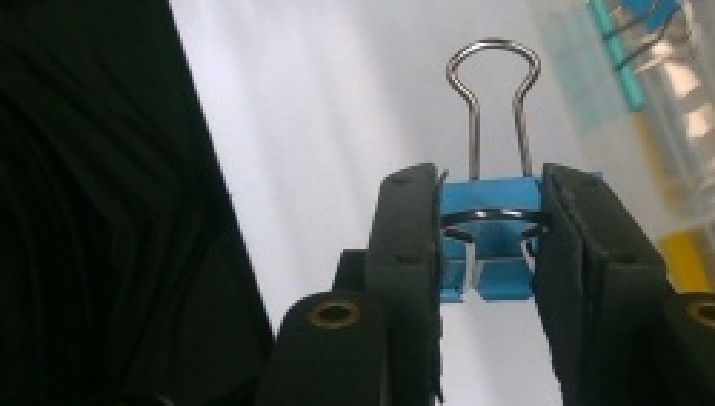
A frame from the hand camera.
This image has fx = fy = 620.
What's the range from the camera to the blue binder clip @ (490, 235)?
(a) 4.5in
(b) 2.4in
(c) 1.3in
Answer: (a) 4.5in
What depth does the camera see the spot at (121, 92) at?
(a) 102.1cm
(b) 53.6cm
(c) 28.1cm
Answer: (b) 53.6cm
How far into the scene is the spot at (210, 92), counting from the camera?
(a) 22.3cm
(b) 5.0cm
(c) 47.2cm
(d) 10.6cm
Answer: (c) 47.2cm
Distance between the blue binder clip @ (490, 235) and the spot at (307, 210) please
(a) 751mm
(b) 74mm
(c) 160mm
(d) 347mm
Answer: (d) 347mm
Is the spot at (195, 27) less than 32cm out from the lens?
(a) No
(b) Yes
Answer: (a) No
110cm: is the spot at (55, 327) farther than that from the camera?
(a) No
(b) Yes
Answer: (a) No
